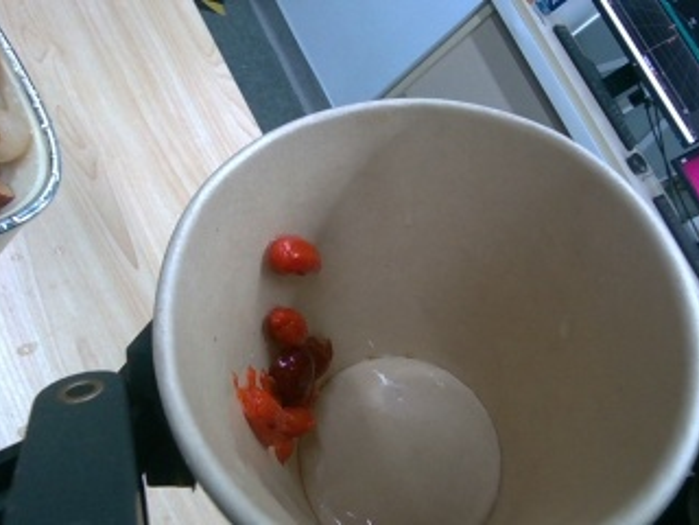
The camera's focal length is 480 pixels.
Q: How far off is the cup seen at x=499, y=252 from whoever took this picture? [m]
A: 0.109 meters
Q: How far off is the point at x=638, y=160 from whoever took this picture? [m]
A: 1.303 meters
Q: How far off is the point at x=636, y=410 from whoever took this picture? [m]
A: 0.072 meters
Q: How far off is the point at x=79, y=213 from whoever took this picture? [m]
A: 0.319 meters
